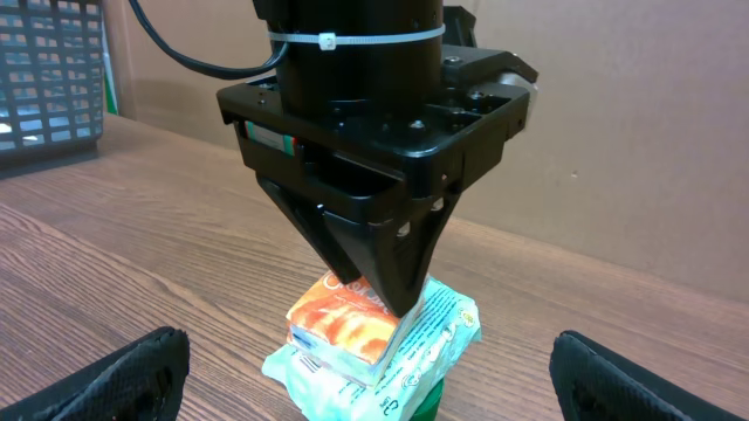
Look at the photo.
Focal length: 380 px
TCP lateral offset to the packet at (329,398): Left by 0.021 m.
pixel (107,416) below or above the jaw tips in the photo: Below.
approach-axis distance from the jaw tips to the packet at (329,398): 0.058 m.
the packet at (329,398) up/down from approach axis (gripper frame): Down by 0.090 m.
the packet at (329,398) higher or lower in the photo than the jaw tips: Lower.
